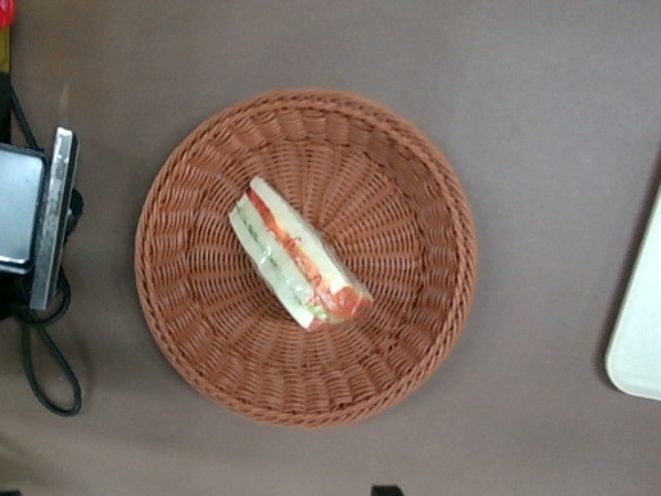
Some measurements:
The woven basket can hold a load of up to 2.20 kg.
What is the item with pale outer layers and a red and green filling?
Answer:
A sandwich
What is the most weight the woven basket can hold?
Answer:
2.20 kg
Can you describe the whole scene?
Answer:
A round brown wicker basket with a sandwich in it sits on a plain grey-brown surface. On the left are a dark and silvery device and a looped black cable, with something red and yellow in the top corner. Part of a flat white object shows on the right.
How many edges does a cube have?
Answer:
A cube has 12 edges.
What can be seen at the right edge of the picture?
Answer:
Part of a flat white object with a rounded corner, possibly a tray, is at the right edge.
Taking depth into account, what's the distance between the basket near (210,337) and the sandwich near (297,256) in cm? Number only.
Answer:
15.0
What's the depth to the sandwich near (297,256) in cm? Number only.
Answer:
46.1
